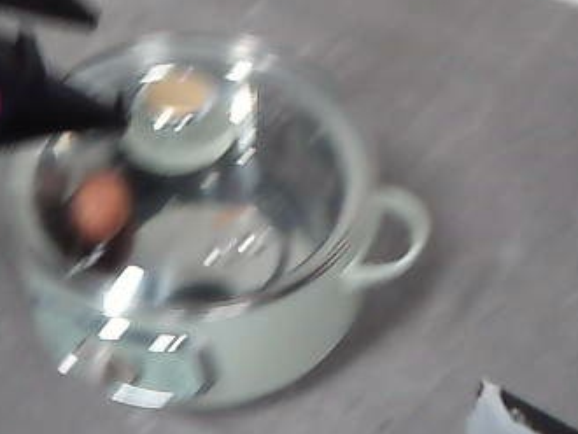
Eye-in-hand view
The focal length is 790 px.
Question: Would the centre of the photo get closer to the egg at pixel column 102, row 203 if the egg at pixel column 102, row 203 were nudged slightly leftward?
Answer: No

Question: If the wrist turned the camera away from the egg at pixel column 102, row 203, would it be turning left or right?
Answer: Right

